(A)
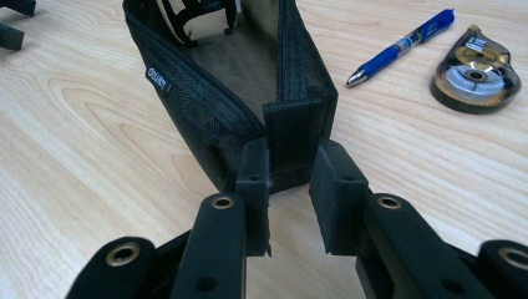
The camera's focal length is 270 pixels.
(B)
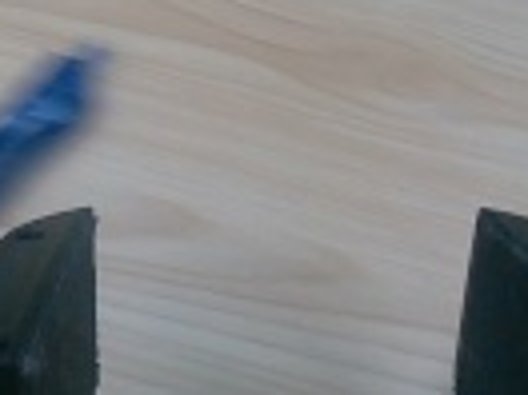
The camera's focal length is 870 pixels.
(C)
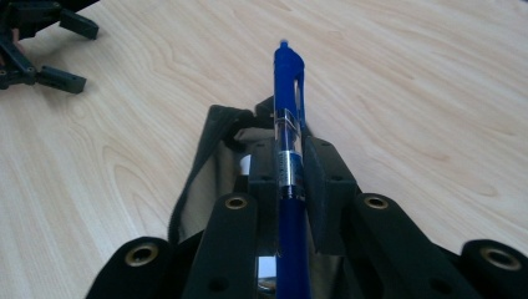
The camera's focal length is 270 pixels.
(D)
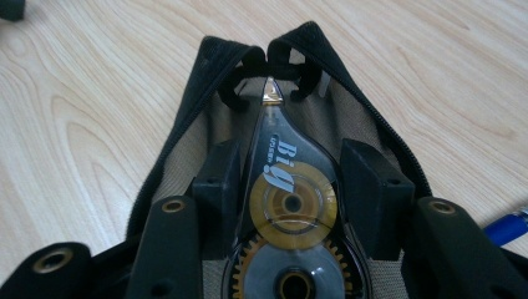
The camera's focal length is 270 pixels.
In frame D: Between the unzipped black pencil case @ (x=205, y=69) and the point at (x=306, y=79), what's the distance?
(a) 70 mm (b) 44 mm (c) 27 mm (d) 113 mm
(a)
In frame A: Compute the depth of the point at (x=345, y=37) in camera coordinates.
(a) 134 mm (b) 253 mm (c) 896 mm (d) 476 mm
(b)
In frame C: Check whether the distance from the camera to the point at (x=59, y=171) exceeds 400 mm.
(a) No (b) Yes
(a)
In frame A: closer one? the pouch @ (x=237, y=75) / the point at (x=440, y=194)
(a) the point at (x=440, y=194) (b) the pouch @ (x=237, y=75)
(a)
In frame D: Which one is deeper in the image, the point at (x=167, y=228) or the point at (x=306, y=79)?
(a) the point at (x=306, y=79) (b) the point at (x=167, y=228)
(a)
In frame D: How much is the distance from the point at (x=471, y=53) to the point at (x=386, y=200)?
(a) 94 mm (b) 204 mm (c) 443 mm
(b)
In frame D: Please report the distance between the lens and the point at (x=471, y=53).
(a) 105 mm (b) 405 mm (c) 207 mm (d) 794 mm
(c)
